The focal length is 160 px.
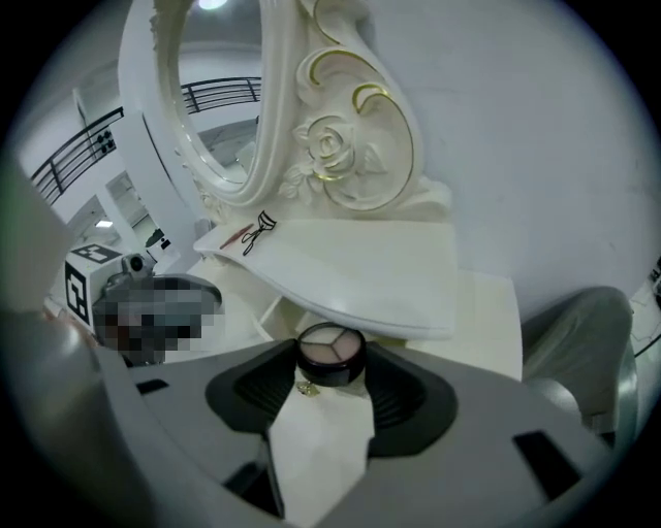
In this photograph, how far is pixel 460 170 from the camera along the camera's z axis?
0.407 ft

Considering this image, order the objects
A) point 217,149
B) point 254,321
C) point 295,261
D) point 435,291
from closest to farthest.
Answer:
point 435,291
point 254,321
point 295,261
point 217,149

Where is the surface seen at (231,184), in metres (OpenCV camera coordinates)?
(-0.249, -0.201, 0.317)

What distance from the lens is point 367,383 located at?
0.08 meters

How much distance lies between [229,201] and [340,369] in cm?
42.5

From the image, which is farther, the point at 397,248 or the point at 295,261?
the point at 295,261

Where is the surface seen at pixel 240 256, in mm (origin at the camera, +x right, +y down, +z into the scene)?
(-156, -16, 238)

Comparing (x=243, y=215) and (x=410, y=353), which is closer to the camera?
(x=410, y=353)

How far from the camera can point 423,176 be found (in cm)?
14.1

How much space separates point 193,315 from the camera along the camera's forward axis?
0.11 metres

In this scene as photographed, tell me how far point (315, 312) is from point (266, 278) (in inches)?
3.28

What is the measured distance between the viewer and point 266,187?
0.24 metres

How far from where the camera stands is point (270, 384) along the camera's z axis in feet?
0.21

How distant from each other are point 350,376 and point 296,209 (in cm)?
25.0

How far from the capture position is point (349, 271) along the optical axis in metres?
0.14

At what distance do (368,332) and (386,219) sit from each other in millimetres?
135

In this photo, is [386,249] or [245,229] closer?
[386,249]

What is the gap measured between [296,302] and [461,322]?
0.620ft

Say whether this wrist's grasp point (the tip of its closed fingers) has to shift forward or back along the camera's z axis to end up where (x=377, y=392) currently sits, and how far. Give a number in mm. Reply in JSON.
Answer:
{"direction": "back", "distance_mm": 33}

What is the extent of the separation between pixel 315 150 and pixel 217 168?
0.39 meters

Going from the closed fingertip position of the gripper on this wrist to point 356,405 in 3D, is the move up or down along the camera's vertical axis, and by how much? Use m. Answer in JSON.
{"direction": "down", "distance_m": 0.084}

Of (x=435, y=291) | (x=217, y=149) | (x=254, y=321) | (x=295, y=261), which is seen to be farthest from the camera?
(x=217, y=149)

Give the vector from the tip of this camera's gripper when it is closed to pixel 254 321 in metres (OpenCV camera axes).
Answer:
(-0.074, 0.004, 0.039)

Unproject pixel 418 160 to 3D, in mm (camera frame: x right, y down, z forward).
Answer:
(78, -96, 115)

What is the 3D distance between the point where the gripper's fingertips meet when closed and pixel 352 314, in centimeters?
2.8

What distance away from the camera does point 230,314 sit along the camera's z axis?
0.895ft

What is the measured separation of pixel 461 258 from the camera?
191mm
